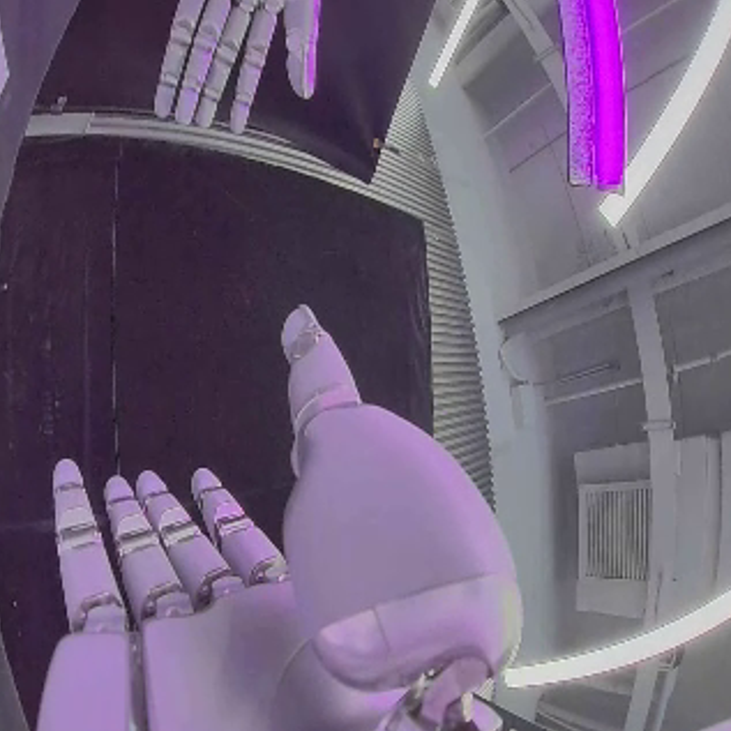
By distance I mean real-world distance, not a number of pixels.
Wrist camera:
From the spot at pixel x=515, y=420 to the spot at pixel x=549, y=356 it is 0.85 m.
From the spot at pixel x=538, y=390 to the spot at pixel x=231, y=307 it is 2.06 m.
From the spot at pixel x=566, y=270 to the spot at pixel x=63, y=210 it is 2.94 m.
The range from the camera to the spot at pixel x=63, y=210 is 0.50 m.
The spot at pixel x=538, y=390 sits 2.07 m from the camera.
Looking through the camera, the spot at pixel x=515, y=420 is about 1.80 m away.
